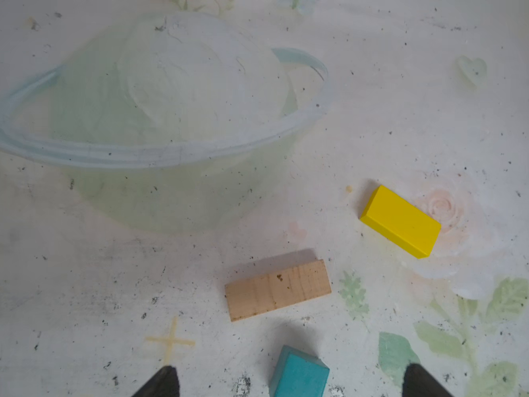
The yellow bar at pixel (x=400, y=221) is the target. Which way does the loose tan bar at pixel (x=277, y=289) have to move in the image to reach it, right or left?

right

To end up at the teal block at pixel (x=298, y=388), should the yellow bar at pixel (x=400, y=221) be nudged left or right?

left

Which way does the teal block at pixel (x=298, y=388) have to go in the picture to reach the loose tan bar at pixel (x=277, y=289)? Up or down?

up

